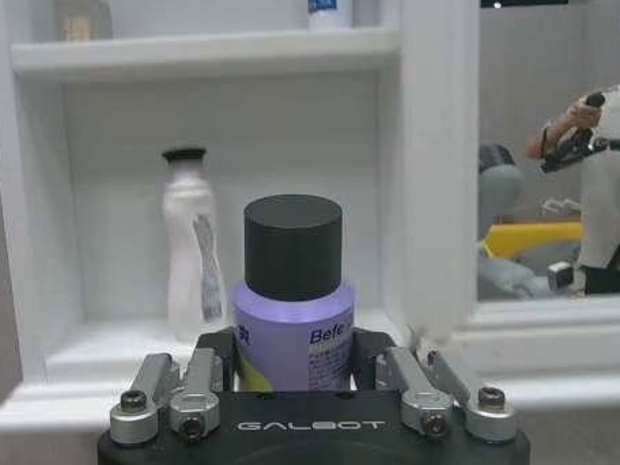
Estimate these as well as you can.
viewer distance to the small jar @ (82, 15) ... 366 millimetres.
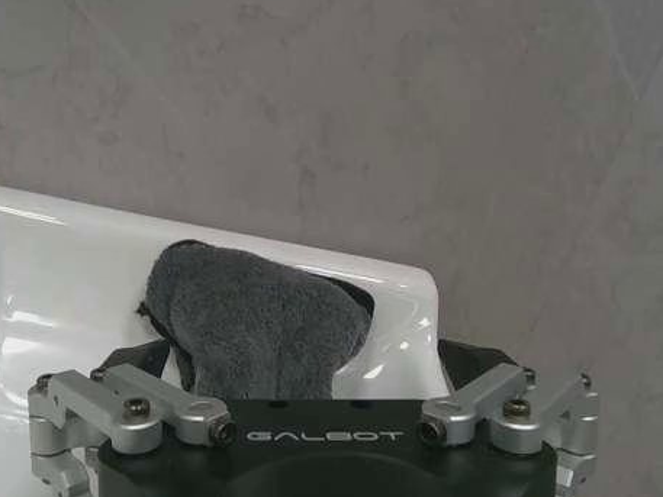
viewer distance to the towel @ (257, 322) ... 235 millimetres.
